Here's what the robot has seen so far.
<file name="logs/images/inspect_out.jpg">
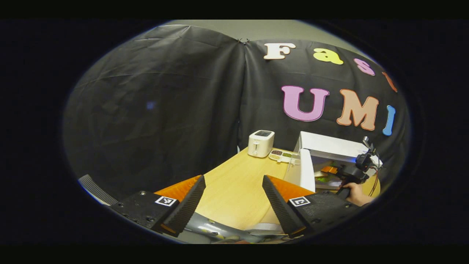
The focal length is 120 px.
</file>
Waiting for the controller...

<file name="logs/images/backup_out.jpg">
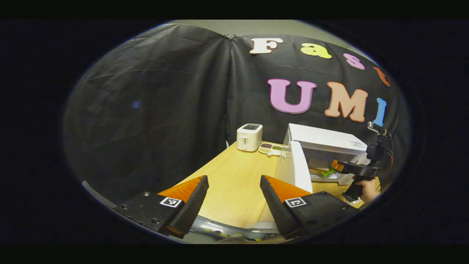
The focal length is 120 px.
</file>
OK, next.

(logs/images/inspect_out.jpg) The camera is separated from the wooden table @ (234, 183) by 17.6 inches.
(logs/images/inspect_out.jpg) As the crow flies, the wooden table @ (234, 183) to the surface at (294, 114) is 24.8 inches.
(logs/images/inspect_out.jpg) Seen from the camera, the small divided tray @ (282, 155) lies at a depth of 28.8 inches.
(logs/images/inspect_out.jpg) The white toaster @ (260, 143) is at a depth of 26.4 inches.
